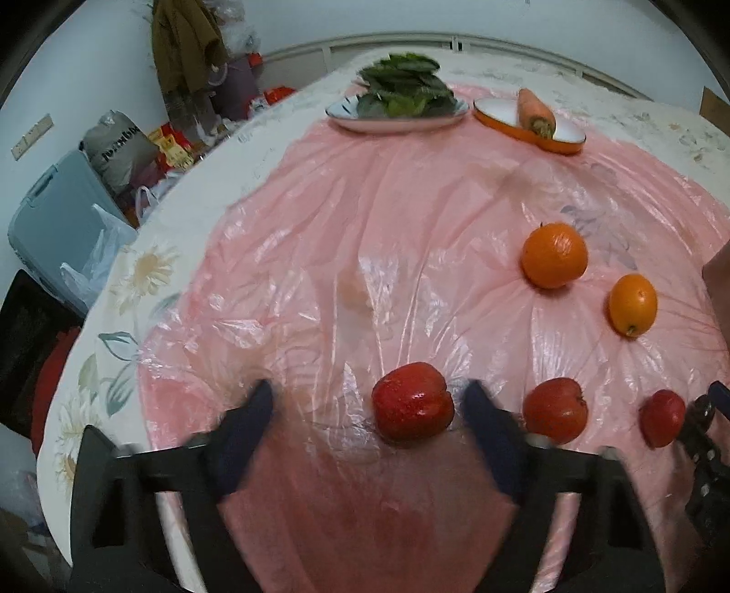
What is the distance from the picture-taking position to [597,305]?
0.136 m

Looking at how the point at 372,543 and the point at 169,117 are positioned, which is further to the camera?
the point at 169,117

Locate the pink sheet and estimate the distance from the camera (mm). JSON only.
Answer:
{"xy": [365, 256], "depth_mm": 165}

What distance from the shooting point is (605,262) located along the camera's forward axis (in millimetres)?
147

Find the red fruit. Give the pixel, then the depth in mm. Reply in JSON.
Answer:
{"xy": [411, 400], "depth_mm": 102}

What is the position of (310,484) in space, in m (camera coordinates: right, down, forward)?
(-0.024, 0.078, 0.104)

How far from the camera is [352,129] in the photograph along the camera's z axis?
0.929 ft

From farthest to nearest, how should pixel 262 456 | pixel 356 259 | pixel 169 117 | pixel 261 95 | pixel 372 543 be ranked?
pixel 261 95, pixel 169 117, pixel 356 259, pixel 262 456, pixel 372 543

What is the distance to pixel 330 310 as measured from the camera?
14.8 centimetres

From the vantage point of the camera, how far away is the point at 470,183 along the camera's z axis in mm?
195

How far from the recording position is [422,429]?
0.328 feet

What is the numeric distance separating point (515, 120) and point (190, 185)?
455 millimetres

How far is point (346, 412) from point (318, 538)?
0.062m

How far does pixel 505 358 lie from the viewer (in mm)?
127

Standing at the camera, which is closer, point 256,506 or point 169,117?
point 256,506

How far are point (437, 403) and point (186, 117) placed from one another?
181.5cm

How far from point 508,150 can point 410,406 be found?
0.276 meters

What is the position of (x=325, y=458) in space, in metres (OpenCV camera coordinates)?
(-0.018, 0.067, 0.110)

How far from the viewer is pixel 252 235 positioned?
0.191 metres
